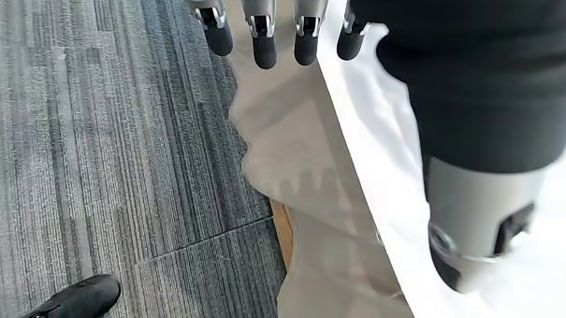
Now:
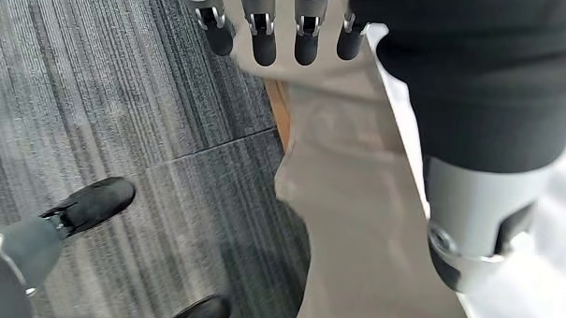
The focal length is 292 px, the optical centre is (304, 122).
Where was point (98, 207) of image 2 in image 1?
[81, 310]
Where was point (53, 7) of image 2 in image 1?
[70, 102]
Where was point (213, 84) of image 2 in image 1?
[211, 174]
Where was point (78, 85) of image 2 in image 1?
[80, 177]
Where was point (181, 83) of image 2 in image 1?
[181, 174]
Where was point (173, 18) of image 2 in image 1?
[180, 112]
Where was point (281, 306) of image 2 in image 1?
out of view
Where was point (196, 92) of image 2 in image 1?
[194, 182]
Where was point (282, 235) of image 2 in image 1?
out of view
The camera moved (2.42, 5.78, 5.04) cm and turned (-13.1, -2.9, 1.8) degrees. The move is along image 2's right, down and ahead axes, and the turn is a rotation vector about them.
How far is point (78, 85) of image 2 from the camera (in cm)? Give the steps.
Same point in image 1: (80, 177)
Lens distortion: small
Corrected for the turn = (80, 177) rotated by (13.1, 2.9, -1.8) degrees = (107, 115)
Parallax in y = 115 − 85 = 30 px
Pixels from centre = 115 − 122 = -7 px
Depth = (focal length × move down − pixels from centre × move ahead) / parallax = (292 × 5.78 − (-7) × 5.04) / 30 = (1687.76 − (-35.28)) / 30 = 1723.04 / 30 = 57.4 cm
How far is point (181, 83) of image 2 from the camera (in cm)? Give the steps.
Same point in image 1: (181, 174)
Lens distortion: small
Corrected for the turn = (181, 174) rotated by (13.1, 2.9, -1.8) degrees = (200, 110)
Parallax in y = 110 − 83 = 27 px
Pixels from centre = 110 − 122 = -12 px
Depth = (focal length × move down − pixels from centre × move ahead) / parallax = (292 × 5.78 − (-12) × 5.04) / 27 = (1687.76 − (-60.48)) / 27 = 1748.24 / 27 = 64.7 cm
